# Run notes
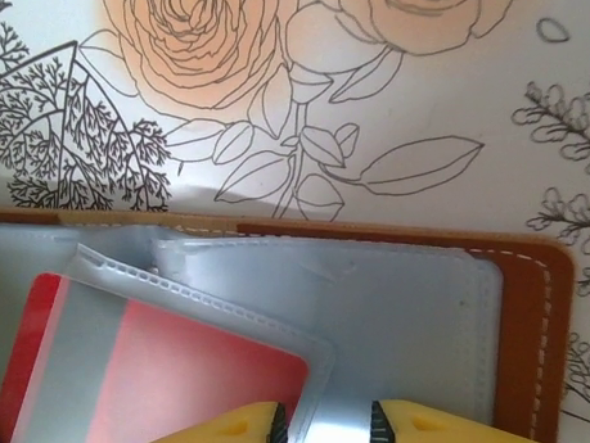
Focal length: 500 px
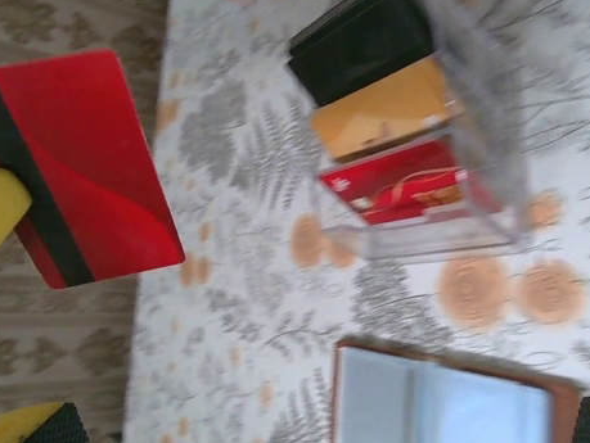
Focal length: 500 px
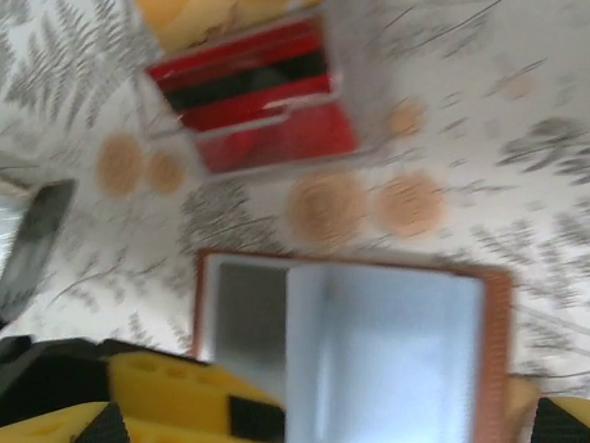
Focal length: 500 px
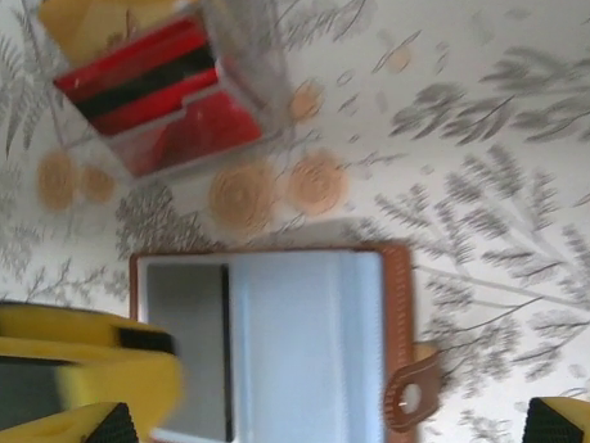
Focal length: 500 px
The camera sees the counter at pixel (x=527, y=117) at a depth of 0.183 m.
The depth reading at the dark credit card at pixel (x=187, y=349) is 0.252 m.
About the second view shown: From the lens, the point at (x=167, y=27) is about 0.667 m away.
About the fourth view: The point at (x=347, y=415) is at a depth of 0.206 m.
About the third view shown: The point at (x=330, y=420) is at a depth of 0.219 m.
